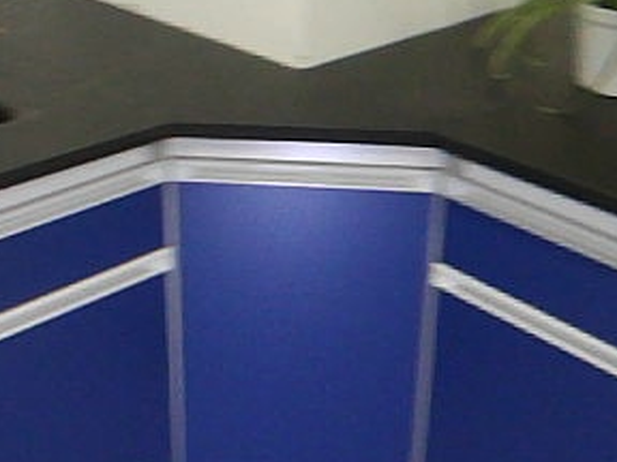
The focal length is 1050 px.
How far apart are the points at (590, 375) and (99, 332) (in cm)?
67.9
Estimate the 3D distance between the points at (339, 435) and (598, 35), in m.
0.720
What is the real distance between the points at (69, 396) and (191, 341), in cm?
20.7
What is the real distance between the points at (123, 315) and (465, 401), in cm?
51.7
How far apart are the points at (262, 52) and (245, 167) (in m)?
0.249
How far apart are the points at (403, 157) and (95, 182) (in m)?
0.427
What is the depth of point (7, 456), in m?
1.492
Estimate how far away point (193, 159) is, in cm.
149.5
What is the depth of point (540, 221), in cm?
135.1
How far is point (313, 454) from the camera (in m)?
1.696
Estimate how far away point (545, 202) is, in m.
1.329
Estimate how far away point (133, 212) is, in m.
1.510
